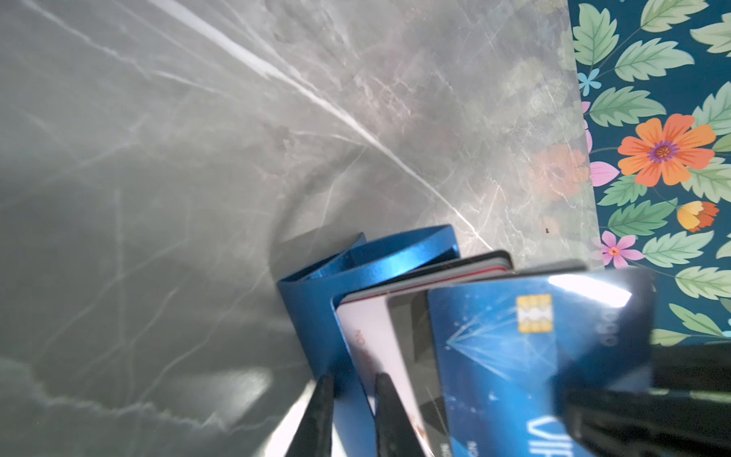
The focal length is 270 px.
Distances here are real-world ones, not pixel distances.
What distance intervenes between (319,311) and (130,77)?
80mm

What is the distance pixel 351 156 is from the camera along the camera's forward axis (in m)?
0.117

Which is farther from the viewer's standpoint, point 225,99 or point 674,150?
point 674,150

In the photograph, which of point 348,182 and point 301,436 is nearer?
point 301,436

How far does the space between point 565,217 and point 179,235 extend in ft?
1.090

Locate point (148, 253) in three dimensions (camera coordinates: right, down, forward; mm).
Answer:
(-59, 6, 72)

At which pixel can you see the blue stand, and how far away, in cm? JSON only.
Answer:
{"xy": [310, 308], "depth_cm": 8.6}

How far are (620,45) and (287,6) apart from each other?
50.0 cm

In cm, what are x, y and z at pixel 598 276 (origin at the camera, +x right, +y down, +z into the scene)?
(5.8, 1.1, 6.9)

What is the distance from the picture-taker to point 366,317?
82 millimetres

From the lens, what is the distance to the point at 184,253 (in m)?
0.077

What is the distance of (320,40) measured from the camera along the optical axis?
11.2 centimetres

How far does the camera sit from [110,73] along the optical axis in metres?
0.070

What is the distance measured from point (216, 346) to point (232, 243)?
2.9 centimetres

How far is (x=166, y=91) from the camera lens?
0.077 metres

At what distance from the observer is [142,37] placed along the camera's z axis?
0.075 metres

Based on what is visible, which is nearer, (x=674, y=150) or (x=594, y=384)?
(x=594, y=384)

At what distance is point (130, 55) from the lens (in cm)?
7.3

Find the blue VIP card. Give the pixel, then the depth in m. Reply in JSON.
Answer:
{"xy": [497, 368], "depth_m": 0.076}
